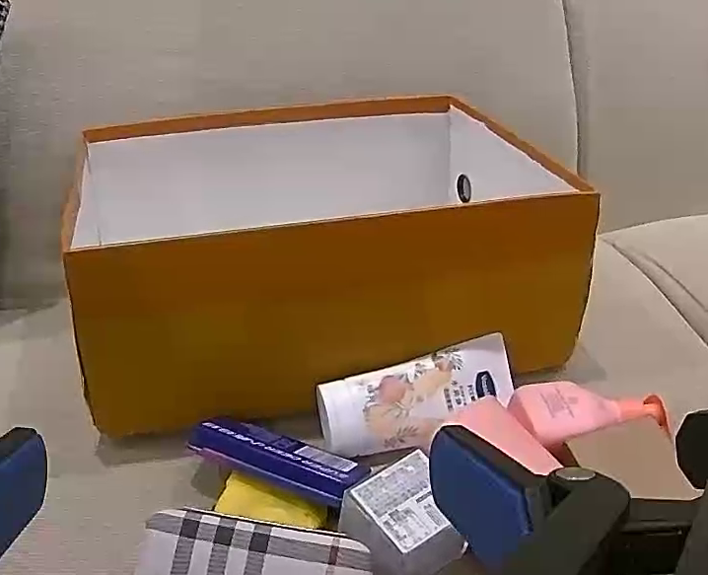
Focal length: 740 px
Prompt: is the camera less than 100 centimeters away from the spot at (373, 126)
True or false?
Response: True

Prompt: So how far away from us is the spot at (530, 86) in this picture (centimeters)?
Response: 55.1 centimeters

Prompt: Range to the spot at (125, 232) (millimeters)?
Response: 502 millimeters

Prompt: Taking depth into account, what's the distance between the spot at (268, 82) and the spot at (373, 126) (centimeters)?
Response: 8.3 centimeters

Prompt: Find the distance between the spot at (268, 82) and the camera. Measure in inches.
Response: 20.2 inches

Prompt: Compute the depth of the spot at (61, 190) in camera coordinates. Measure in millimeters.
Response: 487 millimeters

